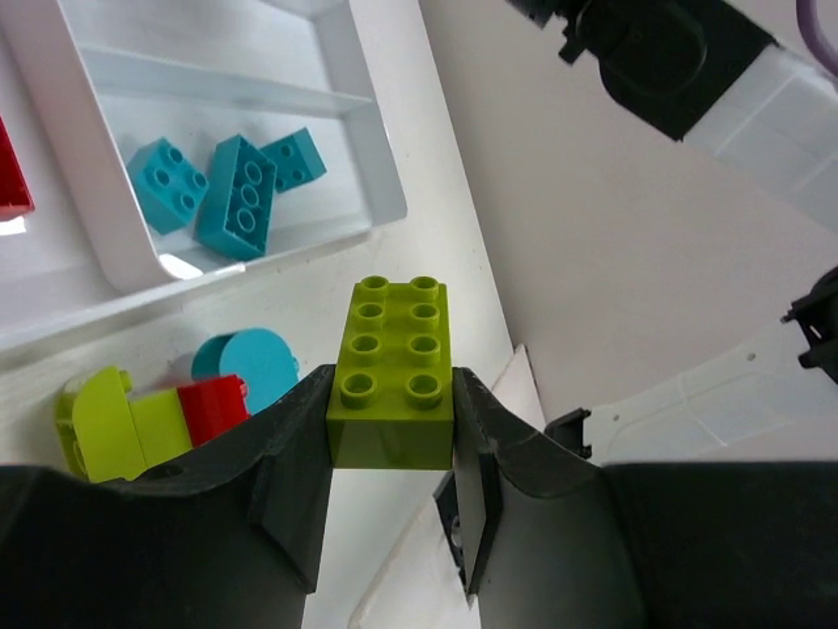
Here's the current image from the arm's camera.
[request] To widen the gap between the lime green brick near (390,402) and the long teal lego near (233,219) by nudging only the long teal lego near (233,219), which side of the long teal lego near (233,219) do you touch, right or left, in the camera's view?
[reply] Right.
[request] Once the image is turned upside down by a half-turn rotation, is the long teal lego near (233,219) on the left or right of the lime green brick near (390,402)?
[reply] Right.
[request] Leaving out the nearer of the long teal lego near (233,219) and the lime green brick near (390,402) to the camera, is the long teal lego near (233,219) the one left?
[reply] Yes.
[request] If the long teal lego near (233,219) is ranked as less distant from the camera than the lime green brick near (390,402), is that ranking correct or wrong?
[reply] Wrong.
